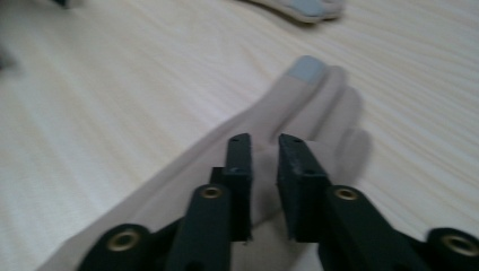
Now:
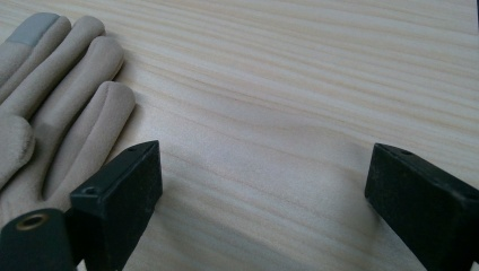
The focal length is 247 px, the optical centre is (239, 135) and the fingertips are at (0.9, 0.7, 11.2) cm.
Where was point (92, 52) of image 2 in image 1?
[348, 100]
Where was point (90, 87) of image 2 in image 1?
[345, 128]
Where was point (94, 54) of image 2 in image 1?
[350, 102]
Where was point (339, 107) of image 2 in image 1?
out of view
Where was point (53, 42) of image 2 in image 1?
[320, 83]
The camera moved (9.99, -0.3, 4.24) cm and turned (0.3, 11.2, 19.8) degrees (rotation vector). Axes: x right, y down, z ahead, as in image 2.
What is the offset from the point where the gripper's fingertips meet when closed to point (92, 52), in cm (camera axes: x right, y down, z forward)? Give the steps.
Match in image 1: (348, 100)
Lens distortion: small
With the camera's turn undone = (348, 100) rotated by (-0.3, -11.2, -19.8) degrees = (278, 78)
Shift in x = 278 - 92 = 186 px
Pixels from centre = 278 - 239 = 39 px
Depth = (focal length × move right - pixels from centre × move ahead) / shift = (247 × 9.99 - 39 × 4.24) / 186 = (2467.53 - 165.36) / 186 = 2302.17 / 186 = 12.4 cm
Right of the camera = (x - centre x) × depth / focal length = (92 - 239) × 12.4 / 247 = -7.4 cm
Down from the camera = (y - centre y) × depth / focal length = (52 - 135) × 12.4 / 247 = -4.2 cm
From the fingertips = (right, down, depth) - fingertips = (-7.4, -4.2, 12.4) - (0.9, 0.7, 11.2) = (-8.3, -4.9, 1.2) cm
Between the fingers? no
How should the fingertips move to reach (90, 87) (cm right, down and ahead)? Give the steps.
Match in image 1: (345, 128)
Lens distortion: small
With the camera's turn undone = (345, 128) rotated by (-0.3, -11.2, -19.8) degrees = (285, 104)
Shift in x = 285 - 90 = 195 px
Pixels from centre = 285 - 239 = 46 px
Depth = (focal length × move right - pixels from centre × move ahead) / shift = (247 × 9.99 - 46 × 4.24) / 195 = (2467.53 - 195.04) / 195 = 2272.49 / 195 = 11.7 cm
Right of the camera = (x - centre x) × depth / focal length = (90 - 239) × 11.7 / 247 = -7.1 cm
Down from the camera = (y - centre y) × depth / focal length = (87 - 135) × 11.7 / 247 = -2.3 cm
From the fingertips = (right, down, depth) - fingertips = (-7.1, -2.3, 11.7) - (0.9, 0.7, 11.2) = (-8.0, -3.0, 0.5) cm
Between the fingers? no
